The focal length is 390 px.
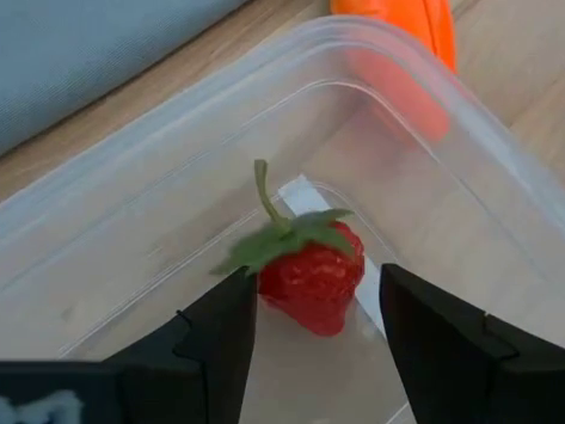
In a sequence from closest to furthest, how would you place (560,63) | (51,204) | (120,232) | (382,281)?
(51,204)
(382,281)
(120,232)
(560,63)

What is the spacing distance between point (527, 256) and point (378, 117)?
0.070 metres

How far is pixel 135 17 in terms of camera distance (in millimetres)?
136

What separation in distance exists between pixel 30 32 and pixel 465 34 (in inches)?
6.37

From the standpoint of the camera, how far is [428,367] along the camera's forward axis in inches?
3.05

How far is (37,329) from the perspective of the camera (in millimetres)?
117

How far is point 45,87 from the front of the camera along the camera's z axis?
127 mm

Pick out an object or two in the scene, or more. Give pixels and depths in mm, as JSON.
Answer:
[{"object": "berry", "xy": [307, 278], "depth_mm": 103}]

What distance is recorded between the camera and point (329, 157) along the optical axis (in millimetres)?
139

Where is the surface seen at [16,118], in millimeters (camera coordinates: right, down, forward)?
(-86, -30, 125)

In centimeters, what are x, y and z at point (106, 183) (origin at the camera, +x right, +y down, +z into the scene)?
(-3.8, -0.6, 8.4)

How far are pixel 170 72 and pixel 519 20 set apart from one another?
0.469ft

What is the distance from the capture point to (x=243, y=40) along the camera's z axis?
0.492ft

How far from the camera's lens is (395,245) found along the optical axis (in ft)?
0.433

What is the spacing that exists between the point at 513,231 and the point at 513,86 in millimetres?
82

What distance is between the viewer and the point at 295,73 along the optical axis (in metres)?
0.100

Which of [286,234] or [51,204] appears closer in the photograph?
[51,204]

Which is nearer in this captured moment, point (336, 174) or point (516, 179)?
point (516, 179)
